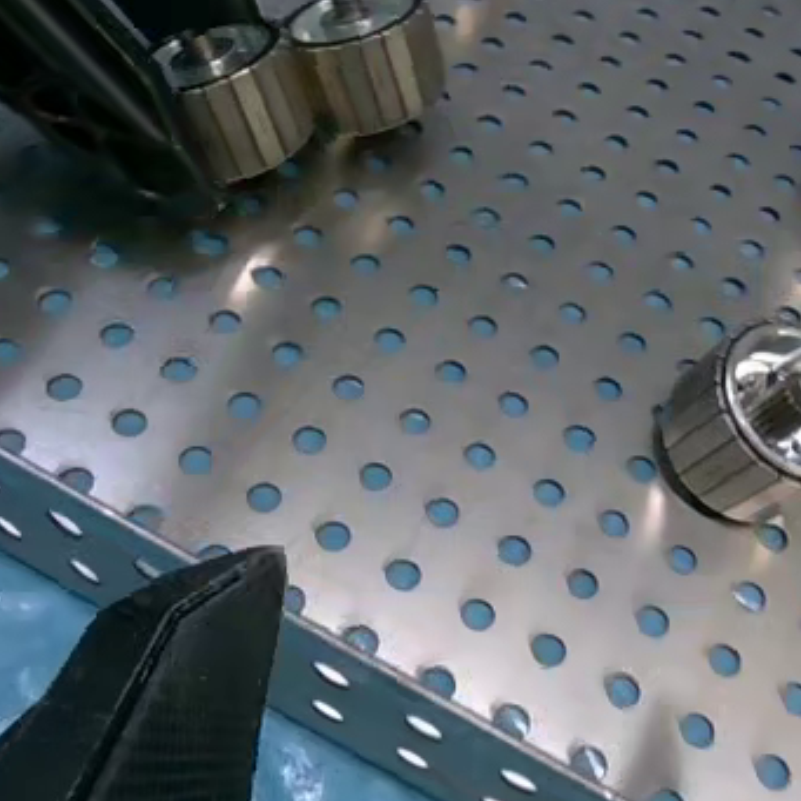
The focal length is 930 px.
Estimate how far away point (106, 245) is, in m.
0.20
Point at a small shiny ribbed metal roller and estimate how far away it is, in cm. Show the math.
Location: (769, 409)
Endpoints: (721, 343), (788, 480)
Size in the image = sqrt((788 - 721)**2 + (480 - 343)**2) = 153 px
Actual size ~ 2.9 cm
Depth = focal length * actual size / size in the image = 930 * 2.9 / 153 = 17.6 cm
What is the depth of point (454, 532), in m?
0.18
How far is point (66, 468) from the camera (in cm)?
17.2
